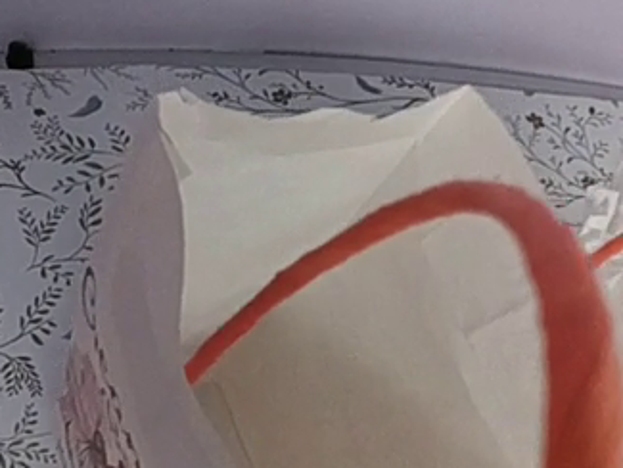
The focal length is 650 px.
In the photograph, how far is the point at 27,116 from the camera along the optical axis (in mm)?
456

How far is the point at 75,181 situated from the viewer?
0.444m

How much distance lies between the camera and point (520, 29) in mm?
554

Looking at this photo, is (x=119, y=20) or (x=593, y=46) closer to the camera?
(x=119, y=20)

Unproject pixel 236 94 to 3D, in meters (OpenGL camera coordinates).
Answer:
(-0.060, 0.109, -0.507)

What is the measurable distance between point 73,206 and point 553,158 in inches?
15.95

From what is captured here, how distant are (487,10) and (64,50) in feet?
1.174

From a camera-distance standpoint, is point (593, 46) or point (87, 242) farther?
point (593, 46)

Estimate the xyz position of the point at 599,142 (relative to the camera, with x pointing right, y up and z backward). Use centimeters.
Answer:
(27.6, 9.0, -58.4)

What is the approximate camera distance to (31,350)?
0.386 metres

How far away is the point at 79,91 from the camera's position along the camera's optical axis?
476 mm

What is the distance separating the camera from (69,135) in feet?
1.501

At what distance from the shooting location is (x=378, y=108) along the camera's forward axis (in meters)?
0.535

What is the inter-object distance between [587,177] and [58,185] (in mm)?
448

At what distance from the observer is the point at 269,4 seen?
1.635ft

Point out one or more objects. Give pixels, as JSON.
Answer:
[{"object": "bag", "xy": [342, 386]}]

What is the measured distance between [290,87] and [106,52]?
15.4 cm
